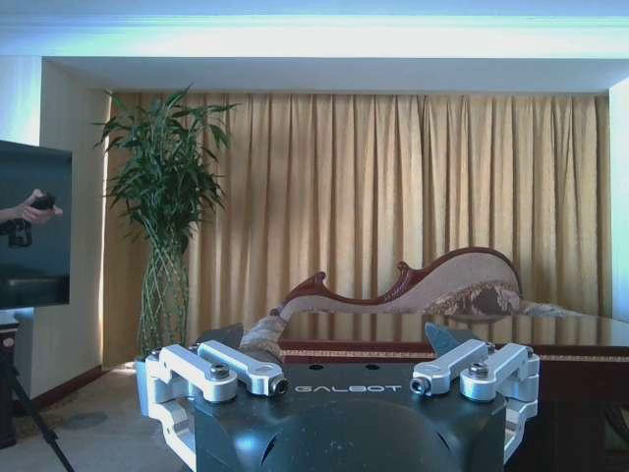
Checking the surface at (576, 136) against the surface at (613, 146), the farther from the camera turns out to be the surface at (576, 136).
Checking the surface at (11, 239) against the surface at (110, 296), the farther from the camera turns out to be the surface at (110, 296).
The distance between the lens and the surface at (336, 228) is 321 cm.
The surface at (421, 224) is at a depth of 316 cm.
